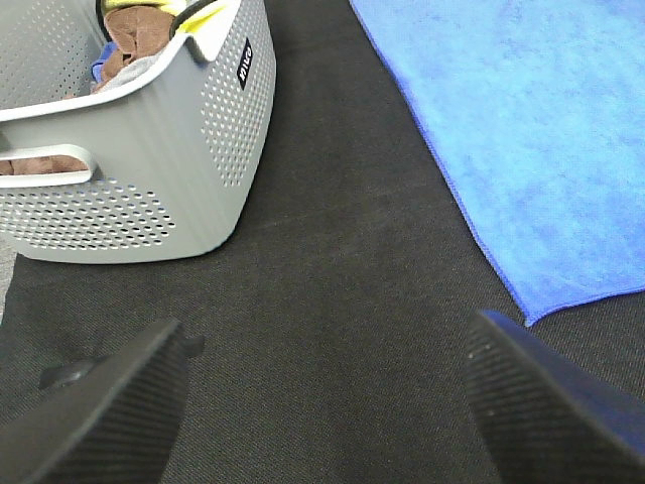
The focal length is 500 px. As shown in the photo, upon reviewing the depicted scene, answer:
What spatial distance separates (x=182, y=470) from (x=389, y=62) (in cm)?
47.6

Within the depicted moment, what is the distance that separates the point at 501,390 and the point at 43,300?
1.490ft

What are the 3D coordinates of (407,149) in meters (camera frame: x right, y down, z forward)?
(0.089, -0.071, 0.506)

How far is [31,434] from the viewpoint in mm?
72

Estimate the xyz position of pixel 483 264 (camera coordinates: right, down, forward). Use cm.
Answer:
(13.4, 3.7, 41.0)

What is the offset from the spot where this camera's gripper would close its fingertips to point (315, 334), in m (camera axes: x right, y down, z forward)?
(-0.004, 0.058, 0.272)

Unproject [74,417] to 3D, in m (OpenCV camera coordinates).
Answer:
(-0.038, 0.030, 0.076)

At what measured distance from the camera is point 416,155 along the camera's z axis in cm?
49.9

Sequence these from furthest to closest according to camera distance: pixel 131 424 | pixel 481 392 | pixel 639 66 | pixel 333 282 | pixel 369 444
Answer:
pixel 639 66 → pixel 333 282 → pixel 369 444 → pixel 481 392 → pixel 131 424

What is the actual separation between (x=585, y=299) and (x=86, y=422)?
38.3 cm

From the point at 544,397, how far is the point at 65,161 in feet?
1.149

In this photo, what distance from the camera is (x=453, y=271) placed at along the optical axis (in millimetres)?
410

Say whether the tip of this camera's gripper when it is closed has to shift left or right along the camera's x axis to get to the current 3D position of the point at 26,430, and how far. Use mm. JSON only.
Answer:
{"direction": "left", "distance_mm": 43}

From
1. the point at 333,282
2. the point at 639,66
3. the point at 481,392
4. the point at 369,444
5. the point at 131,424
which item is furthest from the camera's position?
the point at 639,66

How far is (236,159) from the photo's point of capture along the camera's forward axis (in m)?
0.455

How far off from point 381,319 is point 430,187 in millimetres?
146

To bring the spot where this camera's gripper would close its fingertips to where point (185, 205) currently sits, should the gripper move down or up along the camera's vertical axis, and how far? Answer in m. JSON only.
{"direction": "up", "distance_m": 0.044}

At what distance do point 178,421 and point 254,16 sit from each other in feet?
1.492

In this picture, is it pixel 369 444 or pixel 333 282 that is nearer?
pixel 369 444

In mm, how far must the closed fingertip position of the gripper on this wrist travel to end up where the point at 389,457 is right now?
247

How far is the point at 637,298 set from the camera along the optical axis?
37.3 cm

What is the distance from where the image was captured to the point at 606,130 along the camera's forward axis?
0.480m

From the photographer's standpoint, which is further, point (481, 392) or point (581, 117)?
point (581, 117)

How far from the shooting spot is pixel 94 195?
0.380 metres

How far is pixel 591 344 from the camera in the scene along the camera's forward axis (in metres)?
0.357

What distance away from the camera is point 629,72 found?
52.5 cm
